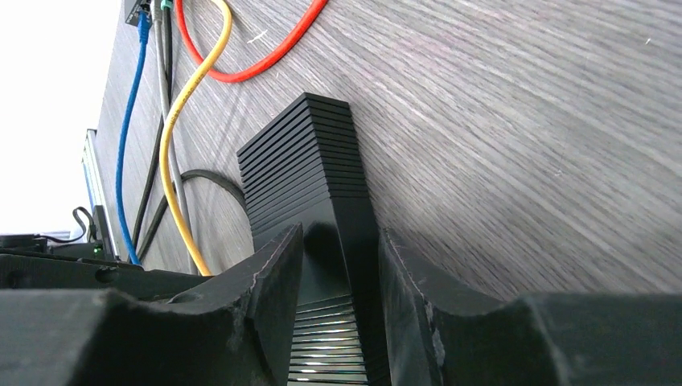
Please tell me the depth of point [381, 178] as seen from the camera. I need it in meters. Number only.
0.159
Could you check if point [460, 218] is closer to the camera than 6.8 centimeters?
no
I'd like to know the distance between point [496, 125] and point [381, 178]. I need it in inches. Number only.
2.1
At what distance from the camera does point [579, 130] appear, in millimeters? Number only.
105
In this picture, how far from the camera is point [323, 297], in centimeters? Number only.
14.3
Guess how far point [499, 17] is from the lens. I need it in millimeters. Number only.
123
